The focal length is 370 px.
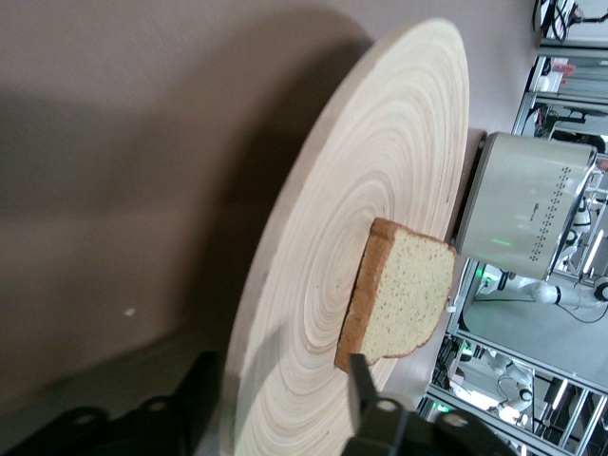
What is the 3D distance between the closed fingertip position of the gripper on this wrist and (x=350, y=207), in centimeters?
9.7

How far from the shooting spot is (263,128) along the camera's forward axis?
156 millimetres

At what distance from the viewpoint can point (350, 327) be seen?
0.26 meters

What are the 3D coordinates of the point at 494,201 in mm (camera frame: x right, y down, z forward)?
(330, -53, 645)

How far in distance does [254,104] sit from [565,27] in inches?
44.82

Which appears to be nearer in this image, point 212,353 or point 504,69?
point 212,353

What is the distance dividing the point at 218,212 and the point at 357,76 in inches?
2.92

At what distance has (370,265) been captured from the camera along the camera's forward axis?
0.25 m

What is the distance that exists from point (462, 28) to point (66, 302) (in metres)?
0.41

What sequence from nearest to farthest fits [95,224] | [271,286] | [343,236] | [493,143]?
1. [95,224]
2. [271,286]
3. [343,236]
4. [493,143]

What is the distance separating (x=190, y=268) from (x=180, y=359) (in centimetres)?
4.2

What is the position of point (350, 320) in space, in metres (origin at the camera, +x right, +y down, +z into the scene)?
(0.031, 0.063, 0.261)

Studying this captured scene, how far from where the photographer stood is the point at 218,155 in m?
0.14

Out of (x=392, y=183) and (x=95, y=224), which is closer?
(x=95, y=224)

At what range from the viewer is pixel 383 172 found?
0.23 metres

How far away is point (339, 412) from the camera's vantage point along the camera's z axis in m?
0.31

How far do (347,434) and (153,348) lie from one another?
26.3 centimetres

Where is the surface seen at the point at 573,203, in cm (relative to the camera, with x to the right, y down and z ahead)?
(43.6, -4.6, 59.7)

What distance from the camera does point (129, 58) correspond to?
10.0cm

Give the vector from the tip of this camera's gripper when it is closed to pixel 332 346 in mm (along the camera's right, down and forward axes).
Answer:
(29, 20, 101)

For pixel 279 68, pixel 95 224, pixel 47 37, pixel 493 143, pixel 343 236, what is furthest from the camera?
pixel 493 143

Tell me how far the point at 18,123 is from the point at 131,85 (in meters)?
0.03

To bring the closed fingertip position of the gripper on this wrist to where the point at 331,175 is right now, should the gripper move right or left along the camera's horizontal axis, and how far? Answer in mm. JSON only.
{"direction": "right", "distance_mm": 22}

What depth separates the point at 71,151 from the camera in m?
0.09

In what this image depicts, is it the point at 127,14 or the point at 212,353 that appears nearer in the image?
the point at 127,14

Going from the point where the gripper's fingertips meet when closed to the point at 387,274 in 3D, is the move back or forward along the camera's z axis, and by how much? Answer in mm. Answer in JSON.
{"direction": "forward", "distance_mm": 89}

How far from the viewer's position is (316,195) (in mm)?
156
